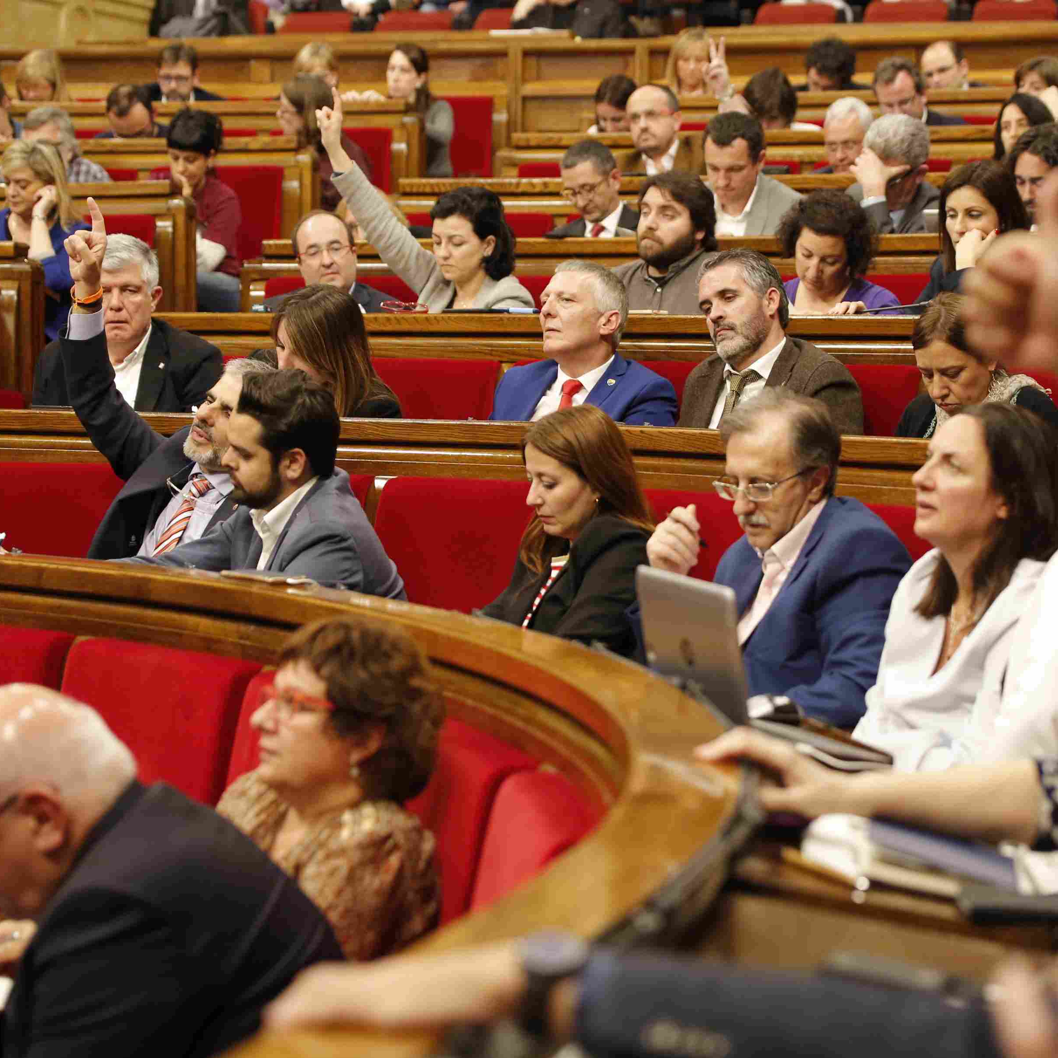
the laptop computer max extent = 31 centimeters
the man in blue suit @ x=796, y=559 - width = 47 centimeters
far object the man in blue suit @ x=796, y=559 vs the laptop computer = the man in blue suit
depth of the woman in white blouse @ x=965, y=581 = 326 centimeters
